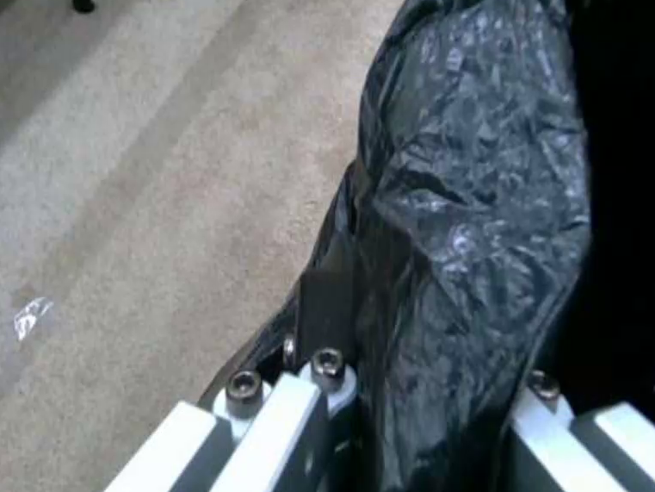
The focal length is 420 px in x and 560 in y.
For my depth test, please say which of the crinkly black bag @ (468, 212) and the surface at (113, 77) is the farther object.
=> surface at (113, 77)
Checking: how far is the surface at (120, 333) from my camera right now? Give it in cm. Just the number.
=> 40.5
ok so the surface at (416, 434) and the surface at (28, 439), which one is further away from the camera in this shot
=> surface at (28, 439)
What's the camera's distance to the surface at (330, 310)? Give it in cm. Just the number.
=> 11.9
